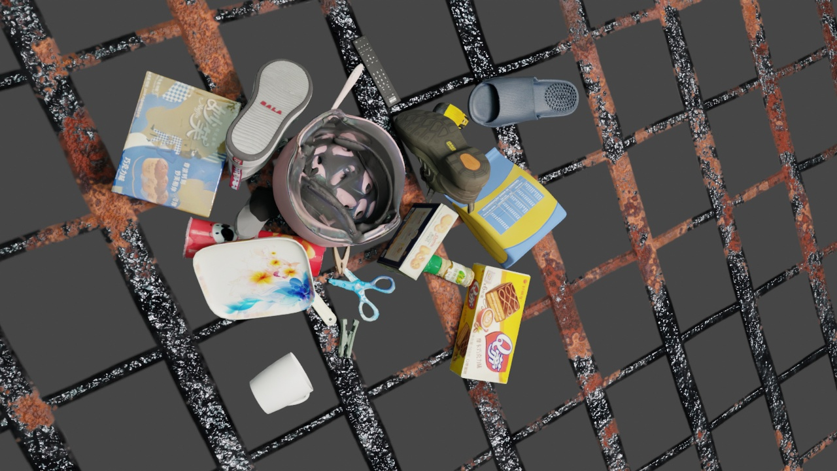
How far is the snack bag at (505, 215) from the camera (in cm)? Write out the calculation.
Opposite edges: (485, 154), (557, 225)
Real size across the view ≈ 20.6 cm
Apparent size = √((557 − 485)² + (225 − 154)²) = 101 px
Focal length ≈ 600 px
Depth = focal length × real size ÷ apparent size = 600 × 20.6 ÷ 101 = 122.4 cm
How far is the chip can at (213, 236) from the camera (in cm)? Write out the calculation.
Opposite edges: (185, 236), (323, 256)
Real size across the view ≈ 24.3 cm
Apparent size = √((323 − 185)² + (256 − 236)²) = 139 px
Depth = focal length × real size ÷ apparent size = 600 × 24.3 ÷ 139 = 104.9 cm
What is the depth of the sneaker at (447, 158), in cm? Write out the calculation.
Opposite edges: (394, 116), (474, 207)
Real size across the view ≈ 23.0 cm
Apparent size = √((474 − 394)² + (207 − 116)²) = 121 px
Depth = focal length × real size ÷ apparent size = 600 × 23.0 ÷ 121 = 114.0 cm
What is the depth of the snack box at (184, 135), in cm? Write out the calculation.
Opposite edges: (195, 86), (160, 205)
Real size across the view ≈ 20.7 cm
Apparent size = √((195 − 160)² + (205 − 86)²) = 124 px
Depth = focal length × real size ÷ apparent size = 600 × 20.7 ÷ 124 = 100.2 cm
